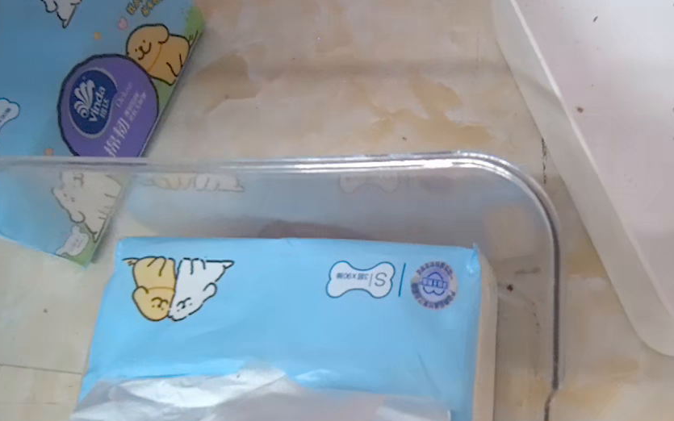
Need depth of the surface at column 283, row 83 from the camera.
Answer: 30.1 centimetres.
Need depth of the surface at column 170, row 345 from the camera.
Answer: 19.3 centimetres.
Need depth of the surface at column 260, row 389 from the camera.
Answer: 17.4 centimetres.
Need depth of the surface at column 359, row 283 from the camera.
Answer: 18.0 centimetres.
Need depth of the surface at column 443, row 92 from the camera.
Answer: 26.6 centimetres.
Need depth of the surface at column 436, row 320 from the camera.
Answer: 16.7 centimetres.
